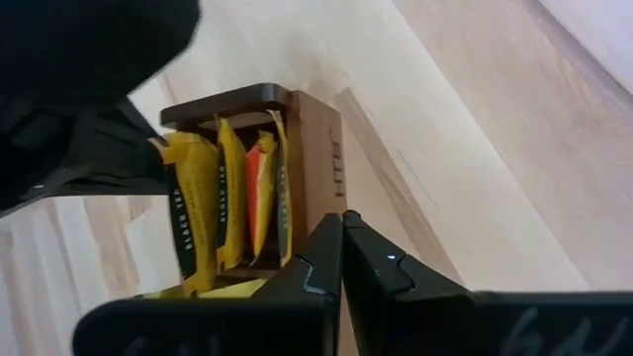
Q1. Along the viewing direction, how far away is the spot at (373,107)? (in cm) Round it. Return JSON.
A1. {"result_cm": 18}

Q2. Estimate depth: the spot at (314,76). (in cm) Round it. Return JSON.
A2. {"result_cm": 19}

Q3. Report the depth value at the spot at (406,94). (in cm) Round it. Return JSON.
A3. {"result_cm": 17}

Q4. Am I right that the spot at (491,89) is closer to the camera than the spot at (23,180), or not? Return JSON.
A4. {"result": false}

